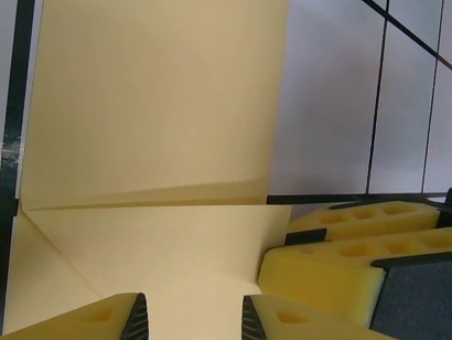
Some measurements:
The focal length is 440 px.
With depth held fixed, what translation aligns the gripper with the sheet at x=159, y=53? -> In the wrist camera view, aligning the jaws with the sheet at x=159, y=53 takes a move of 0.4 inches left and 1.7 inches up.
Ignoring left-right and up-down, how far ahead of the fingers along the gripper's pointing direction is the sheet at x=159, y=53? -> Counting only the direction the gripper points, the sheet at x=159, y=53 is ahead of the jaw tips by 2.2 inches.
